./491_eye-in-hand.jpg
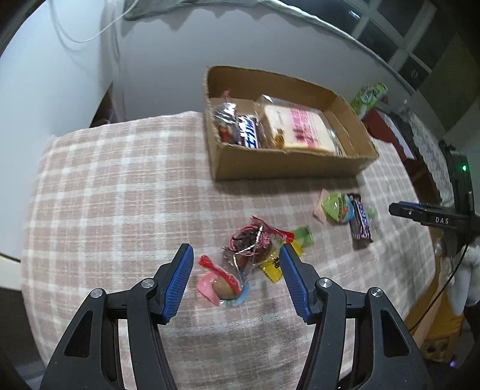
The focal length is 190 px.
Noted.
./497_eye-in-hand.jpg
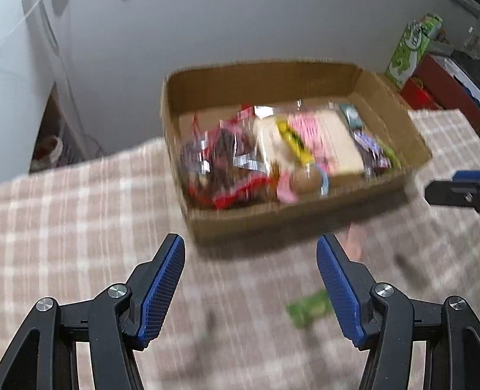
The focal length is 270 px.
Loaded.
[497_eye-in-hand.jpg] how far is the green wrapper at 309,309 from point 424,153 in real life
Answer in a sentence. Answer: From point 424,153 to the green wrapper at 309,309 it is 20.1 cm.
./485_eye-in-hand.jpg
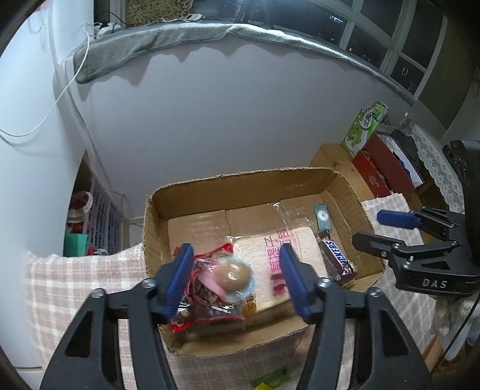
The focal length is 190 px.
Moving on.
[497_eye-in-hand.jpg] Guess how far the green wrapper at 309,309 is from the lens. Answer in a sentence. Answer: The estimated depth of the green wrapper at 309,309 from the camera is 20.7 cm.
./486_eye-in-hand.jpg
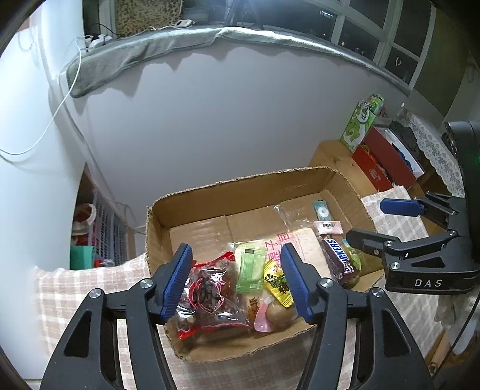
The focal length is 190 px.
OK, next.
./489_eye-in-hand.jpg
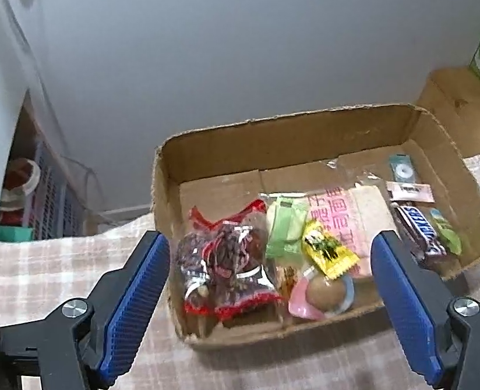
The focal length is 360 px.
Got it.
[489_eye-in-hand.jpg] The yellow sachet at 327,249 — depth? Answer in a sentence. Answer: The z-distance from the camera to the yellow sachet at 327,249 is 24.8 cm.
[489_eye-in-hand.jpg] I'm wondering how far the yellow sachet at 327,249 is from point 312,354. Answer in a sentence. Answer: The Euclidean distance from point 312,354 to the yellow sachet at 327,249 measures 9.0 cm.
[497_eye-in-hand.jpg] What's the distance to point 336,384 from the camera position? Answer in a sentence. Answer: Point 336,384 sits 17.4 cm from the camera.
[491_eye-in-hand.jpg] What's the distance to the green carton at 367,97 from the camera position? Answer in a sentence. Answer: The estimated depth of the green carton at 367,97 from the camera is 64.6 cm.
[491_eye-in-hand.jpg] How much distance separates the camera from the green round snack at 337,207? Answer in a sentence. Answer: Along the camera's viewing axis, the green round snack at 337,207 is 21.6 cm out.
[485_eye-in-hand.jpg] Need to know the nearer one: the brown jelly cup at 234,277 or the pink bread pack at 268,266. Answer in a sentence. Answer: The brown jelly cup at 234,277 and the pink bread pack at 268,266 differ in depth, and the closer of them is the brown jelly cup.
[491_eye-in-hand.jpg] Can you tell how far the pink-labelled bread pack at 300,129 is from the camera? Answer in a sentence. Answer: The distance from the camera to the pink-labelled bread pack at 300,129 is 22.4 cm.
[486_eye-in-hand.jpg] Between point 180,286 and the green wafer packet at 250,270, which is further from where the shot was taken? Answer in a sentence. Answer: Of the green wafer packet at 250,270 and point 180,286, the one with the larger depth is the green wafer packet at 250,270.
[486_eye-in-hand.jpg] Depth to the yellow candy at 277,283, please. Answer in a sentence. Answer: The distance between the lens and the yellow candy at 277,283 is 15.6 cm.
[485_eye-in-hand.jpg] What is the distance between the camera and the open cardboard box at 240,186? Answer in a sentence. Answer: Judging by eye, the open cardboard box at 240,186 is 22.0 cm from the camera.
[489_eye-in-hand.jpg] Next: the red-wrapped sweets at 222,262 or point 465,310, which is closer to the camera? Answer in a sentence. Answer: The nearer to the camera, of the red-wrapped sweets at 222,262 and point 465,310, is point 465,310.
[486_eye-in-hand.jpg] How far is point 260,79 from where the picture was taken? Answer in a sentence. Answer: Relative to the camera, point 260,79 sits at a depth of 46.1 cm.
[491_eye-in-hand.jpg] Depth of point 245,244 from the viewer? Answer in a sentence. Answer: The distance between the lens and point 245,244 is 17.5 cm.
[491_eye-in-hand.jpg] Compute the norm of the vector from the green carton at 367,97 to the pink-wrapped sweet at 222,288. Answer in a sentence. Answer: The green carton at 367,97 and the pink-wrapped sweet at 222,288 sit about 102.1 cm from each other.
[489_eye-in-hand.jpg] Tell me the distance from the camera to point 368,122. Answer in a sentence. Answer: Point 368,122 is at a depth of 32.4 cm.
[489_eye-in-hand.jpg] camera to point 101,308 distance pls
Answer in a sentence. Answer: The scene depth at point 101,308 is 8.3 cm.
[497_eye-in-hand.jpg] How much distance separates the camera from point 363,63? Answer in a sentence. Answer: The camera's distance to point 363,63 comes out to 77.8 cm.
